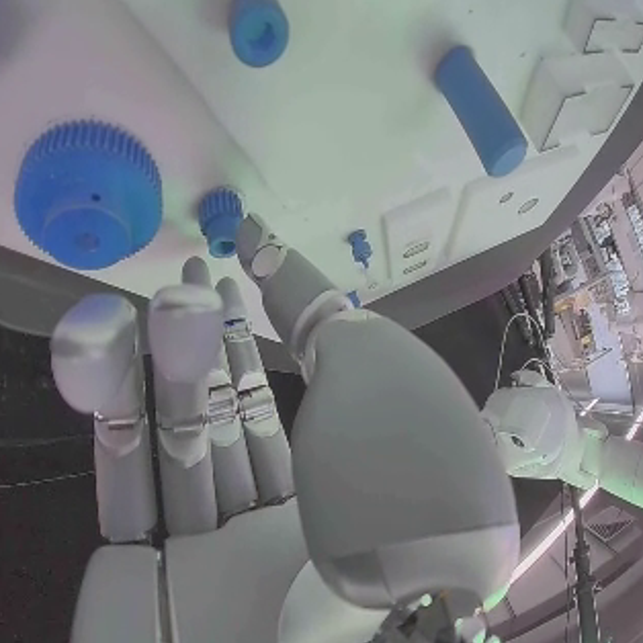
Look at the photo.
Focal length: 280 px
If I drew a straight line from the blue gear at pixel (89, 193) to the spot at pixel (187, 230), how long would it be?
63 mm
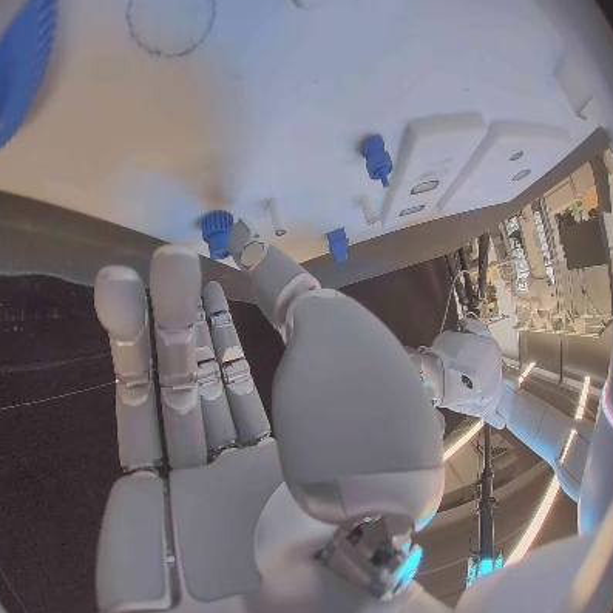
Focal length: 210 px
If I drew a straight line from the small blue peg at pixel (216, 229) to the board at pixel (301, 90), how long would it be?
80 mm
